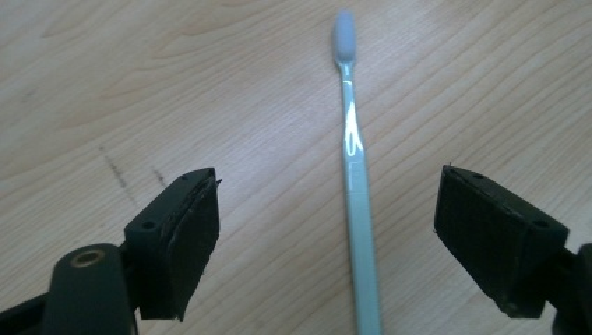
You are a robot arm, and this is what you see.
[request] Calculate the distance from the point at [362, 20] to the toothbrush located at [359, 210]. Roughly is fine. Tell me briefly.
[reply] roughly 11cm
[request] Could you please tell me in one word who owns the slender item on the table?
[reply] Unknown
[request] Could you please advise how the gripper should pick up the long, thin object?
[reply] Close the fingers gently around the middle of its handle.
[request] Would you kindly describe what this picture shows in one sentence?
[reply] A slim, pale blue-green toothbrush-like object lies on a light wood-grain surface between two black gripper fingers.
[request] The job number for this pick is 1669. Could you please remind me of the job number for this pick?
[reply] It is 1669.
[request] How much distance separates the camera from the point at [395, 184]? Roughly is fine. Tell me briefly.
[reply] 17cm.
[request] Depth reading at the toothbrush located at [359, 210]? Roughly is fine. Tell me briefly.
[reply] It's about 17cm away.
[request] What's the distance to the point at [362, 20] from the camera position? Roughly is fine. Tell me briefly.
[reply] The depth is 18cm.
